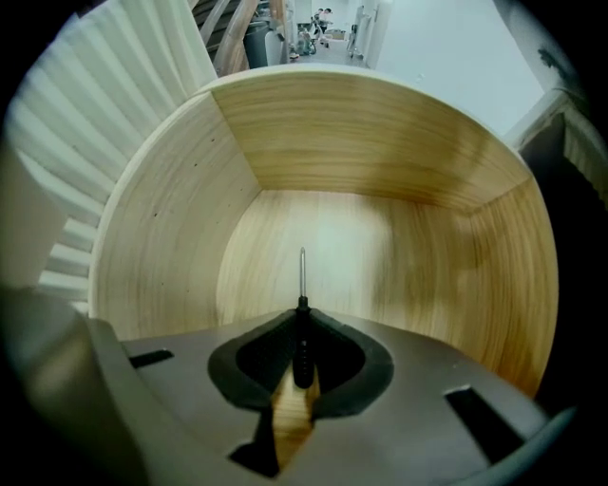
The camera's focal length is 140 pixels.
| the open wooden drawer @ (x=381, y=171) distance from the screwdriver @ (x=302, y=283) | 11.2 cm |
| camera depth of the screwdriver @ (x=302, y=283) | 11.6 cm |
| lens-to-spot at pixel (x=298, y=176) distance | 11.9 cm |
